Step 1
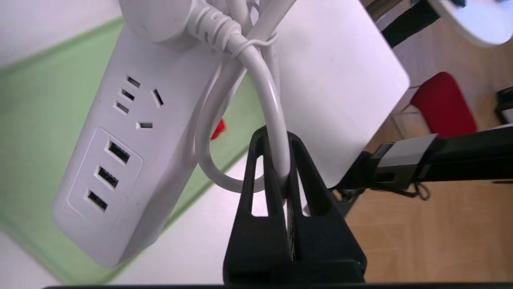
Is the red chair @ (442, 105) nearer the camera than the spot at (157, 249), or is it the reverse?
The spot at (157, 249)

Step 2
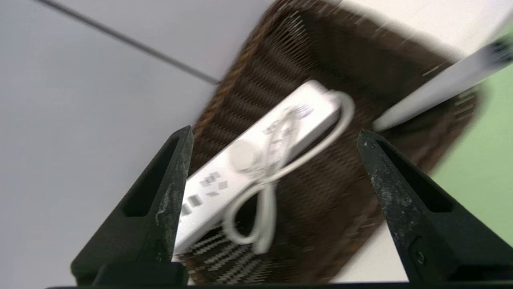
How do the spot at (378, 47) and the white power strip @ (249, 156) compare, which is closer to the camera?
The spot at (378, 47)

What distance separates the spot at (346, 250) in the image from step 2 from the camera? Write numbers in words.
Twenty centimetres

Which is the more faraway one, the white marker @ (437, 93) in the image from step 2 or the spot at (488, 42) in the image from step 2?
The spot at (488, 42) in the image from step 2

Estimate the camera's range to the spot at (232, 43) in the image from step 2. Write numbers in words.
Twenty-six centimetres

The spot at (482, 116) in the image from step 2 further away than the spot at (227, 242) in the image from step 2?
No

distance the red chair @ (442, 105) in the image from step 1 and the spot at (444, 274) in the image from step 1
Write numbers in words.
One hundred ten centimetres

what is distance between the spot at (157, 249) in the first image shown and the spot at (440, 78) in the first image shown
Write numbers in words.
One hundred forty-two centimetres

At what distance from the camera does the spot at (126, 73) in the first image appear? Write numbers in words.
Fourteen centimetres

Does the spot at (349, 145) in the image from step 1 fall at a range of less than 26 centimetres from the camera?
No

